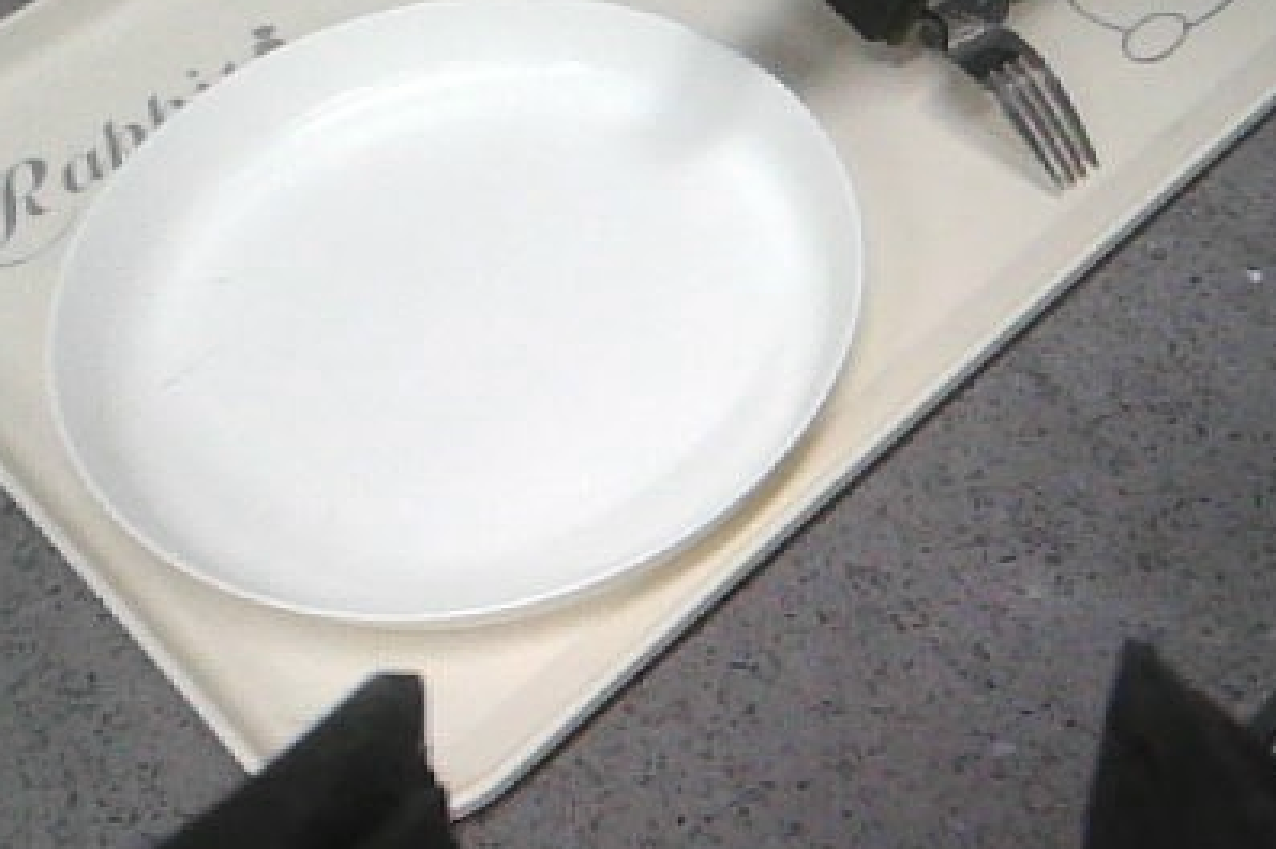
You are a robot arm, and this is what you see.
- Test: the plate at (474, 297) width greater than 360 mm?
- Nope
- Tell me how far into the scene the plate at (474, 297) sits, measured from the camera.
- ~375 mm
